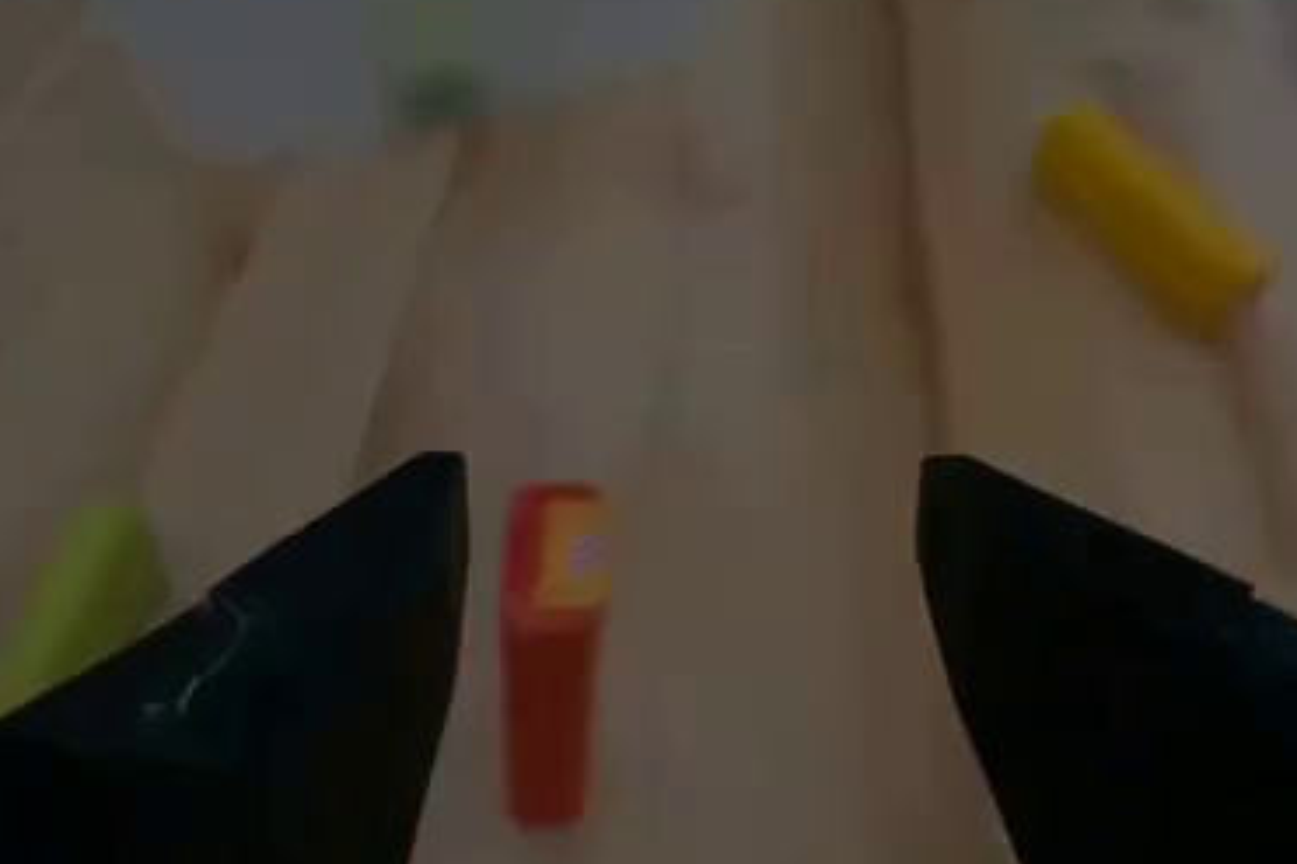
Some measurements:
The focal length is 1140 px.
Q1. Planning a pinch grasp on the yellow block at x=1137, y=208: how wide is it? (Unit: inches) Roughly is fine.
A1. 1 inch

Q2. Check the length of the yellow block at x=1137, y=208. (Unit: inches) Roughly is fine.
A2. 3 inches

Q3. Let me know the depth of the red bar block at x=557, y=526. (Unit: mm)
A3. 163 millimeters

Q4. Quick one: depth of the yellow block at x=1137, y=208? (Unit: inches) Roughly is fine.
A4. 12 inches

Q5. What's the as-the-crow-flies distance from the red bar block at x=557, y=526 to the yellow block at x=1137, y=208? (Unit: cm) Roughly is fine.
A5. 22 centimeters

